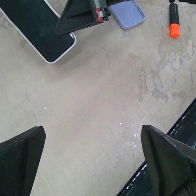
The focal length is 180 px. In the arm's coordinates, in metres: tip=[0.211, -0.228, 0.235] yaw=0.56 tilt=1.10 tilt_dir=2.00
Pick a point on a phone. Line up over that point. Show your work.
Phone: pixel (35, 26)
Going straight down, the gripper lands at: (72, 138)
Offset right in the picture: about -0.082 m
Offset up in the picture: about 0.195 m
Picture right, in the arm's axes = (cos(yaw), sin(yaw)) = (cos(0.56), sin(0.56)) = (0.847, 0.531)
Picture up, in the arm's axes = (-sin(yaw), cos(yaw)) = (-0.531, 0.847)
Move = offset right * picture right + offset up * picture up = -0.082 * (0.847, 0.531) + 0.195 * (-0.531, 0.847) = (-0.173, 0.122) m
Target = tip + move = (0.211, -0.228) + (-0.173, 0.122) = (0.038, -0.106) m
Distance to move = sqrt((-0.173)^2 + 0.122^2) = 0.212 m
Already lined up (within 0.02 m)? 0.212 >= 0.02, so no
